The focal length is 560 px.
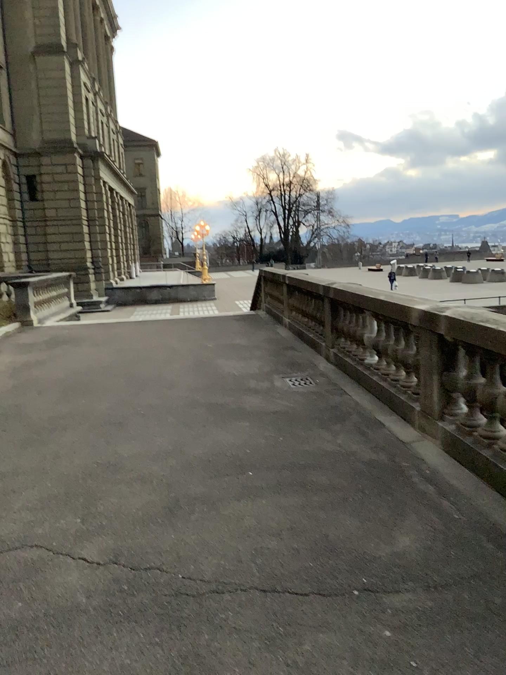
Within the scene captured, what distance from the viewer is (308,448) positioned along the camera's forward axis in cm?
439

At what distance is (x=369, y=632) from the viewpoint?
2.32 m

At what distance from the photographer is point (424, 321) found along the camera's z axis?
4.34 meters

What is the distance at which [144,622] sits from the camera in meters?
2.37

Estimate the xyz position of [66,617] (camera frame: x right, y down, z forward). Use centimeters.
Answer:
(-80, 123, 240)

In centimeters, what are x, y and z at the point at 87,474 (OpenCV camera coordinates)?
(-115, 101, 392)

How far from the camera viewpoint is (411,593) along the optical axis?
2586 millimetres

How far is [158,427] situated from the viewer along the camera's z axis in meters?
4.87

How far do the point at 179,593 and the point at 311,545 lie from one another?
0.77 meters

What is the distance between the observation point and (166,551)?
115 inches

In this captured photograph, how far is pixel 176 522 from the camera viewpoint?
10.6 feet

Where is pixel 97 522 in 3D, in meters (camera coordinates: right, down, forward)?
(-0.89, 1.11, 3.23)

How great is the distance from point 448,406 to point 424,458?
48 centimetres

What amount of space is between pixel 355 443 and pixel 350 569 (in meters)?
1.80

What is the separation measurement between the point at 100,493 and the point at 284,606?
5.30ft

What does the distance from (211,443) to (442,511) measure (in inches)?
73.7

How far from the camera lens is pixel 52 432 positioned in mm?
4785
